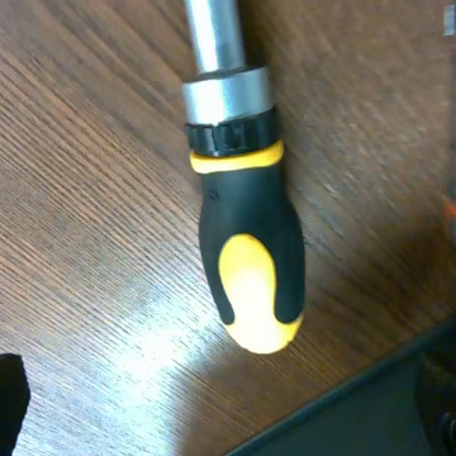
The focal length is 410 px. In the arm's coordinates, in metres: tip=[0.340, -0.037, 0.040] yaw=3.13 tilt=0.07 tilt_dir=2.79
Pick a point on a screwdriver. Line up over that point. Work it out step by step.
Screwdriver: pixel (252, 246)
Where the gripper would land: (214, 302)
Gap right in the image ≈ 0.010 m
Gap up in the image ≈ 0.021 m
Image right, in the arm's axes = (cos(yaw), sin(yaw)) = (cos(3.13), sin(3.13)) = (-1.000, 0.012)
Image up, in the arm's axes = (-sin(yaw), cos(yaw)) = (-0.012, -1.000)
Move = gap right × image right + gap up × image up = 0.010 × (-1.000, 0.012) + 0.021 × (-0.012, -1.000) = (-0.010, -0.021) m
Goal = tip + move = (0.340, -0.037) + (-0.010, -0.021) = (0.330, -0.058) m
Length of the move = √((-0.010)² + (-0.021)²) = 0.023 m
Lined up to begin with (within 0.02 m)? 0.023 ≥ 0.02, so no
